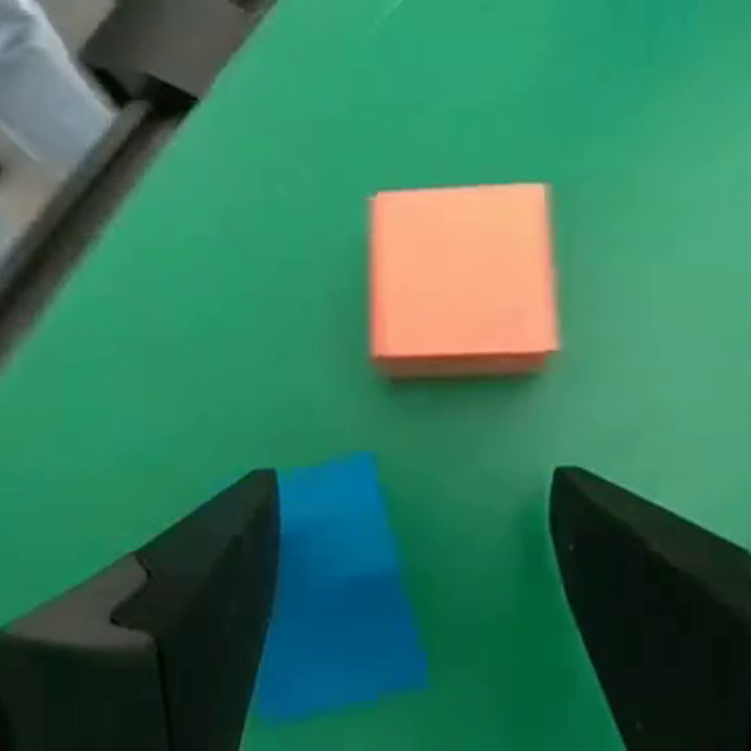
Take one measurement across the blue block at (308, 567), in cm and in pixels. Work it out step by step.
True span ≈ 4.2 cm
Edge pixels: (283, 471), (344, 705)
Span in the image = √((344 - 283)² + (705 - 471)²) = 242 px
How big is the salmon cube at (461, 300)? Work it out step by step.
True span ≈ 3.4 cm
Edge pixels: (456, 188), (466, 376)
Span in the image = √((466 - 456)² + (376 - 188)²) = 188 px
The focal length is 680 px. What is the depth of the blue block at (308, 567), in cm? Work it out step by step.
Distance from the camera = focal length × true span / span in the image = 680 × 4.2 / 242 = 11.8 cm
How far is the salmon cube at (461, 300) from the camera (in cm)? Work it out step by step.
Distance from the camera = focal length × true span / span in the image = 680 × 3.4 / 188 = 12.3 cm
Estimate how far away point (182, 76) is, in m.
0.161
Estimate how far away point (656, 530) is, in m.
0.080
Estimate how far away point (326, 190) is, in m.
0.147
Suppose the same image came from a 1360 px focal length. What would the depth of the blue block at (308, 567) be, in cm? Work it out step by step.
Distance from the camera = focal length × true span / span in the image = 1360 × 4.2 / 242 = 23.6 cm
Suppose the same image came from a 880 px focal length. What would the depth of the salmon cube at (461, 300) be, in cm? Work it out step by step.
Distance from the camera = focal length × true span / span in the image = 880 × 3.4 / 188 = 15.9 cm
